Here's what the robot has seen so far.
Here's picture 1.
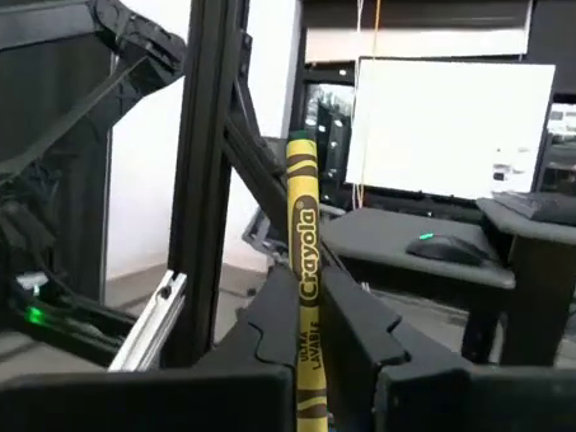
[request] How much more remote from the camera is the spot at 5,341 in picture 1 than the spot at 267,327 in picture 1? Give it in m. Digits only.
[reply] 1.67
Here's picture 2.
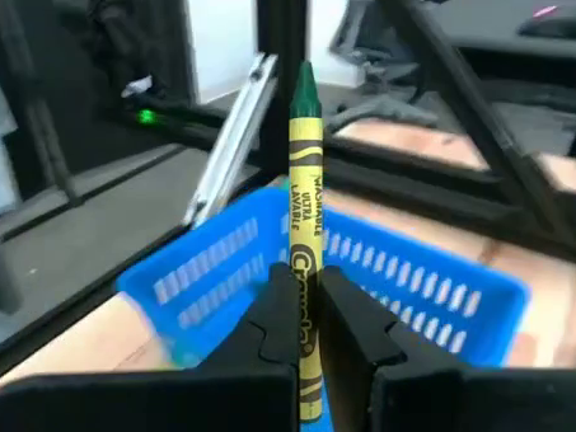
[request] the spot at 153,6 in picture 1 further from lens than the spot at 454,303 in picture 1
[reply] Yes.
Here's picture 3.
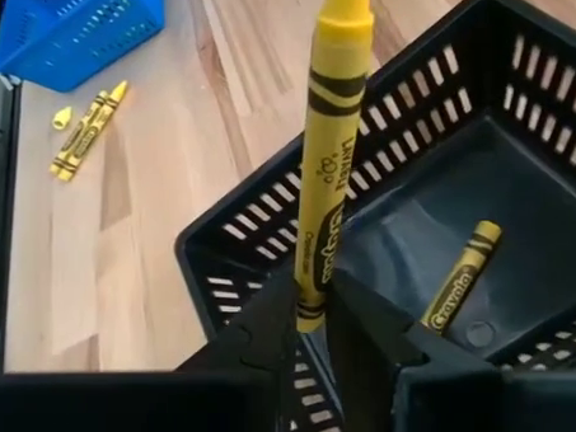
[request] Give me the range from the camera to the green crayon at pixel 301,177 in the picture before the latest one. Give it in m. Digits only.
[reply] 0.10
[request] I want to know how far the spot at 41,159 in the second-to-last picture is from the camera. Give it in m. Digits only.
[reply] 1.81
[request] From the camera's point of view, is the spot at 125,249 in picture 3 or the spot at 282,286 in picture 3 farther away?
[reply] spot at 125,249 in picture 3
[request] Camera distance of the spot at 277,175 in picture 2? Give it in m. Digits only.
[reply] 0.38
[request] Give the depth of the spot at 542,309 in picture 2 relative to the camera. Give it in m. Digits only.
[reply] 0.25
